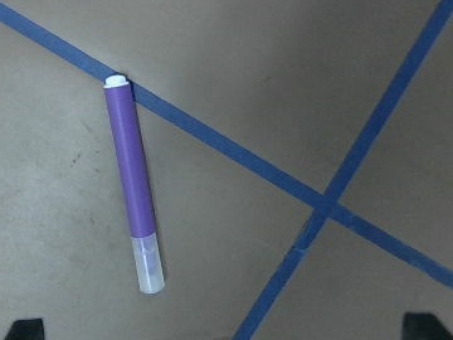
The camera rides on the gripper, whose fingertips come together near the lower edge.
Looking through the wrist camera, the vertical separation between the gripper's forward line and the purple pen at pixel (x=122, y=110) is 42 mm up.
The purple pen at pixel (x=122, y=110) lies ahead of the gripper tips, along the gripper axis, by 190 mm.
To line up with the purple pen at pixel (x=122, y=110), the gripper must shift left.
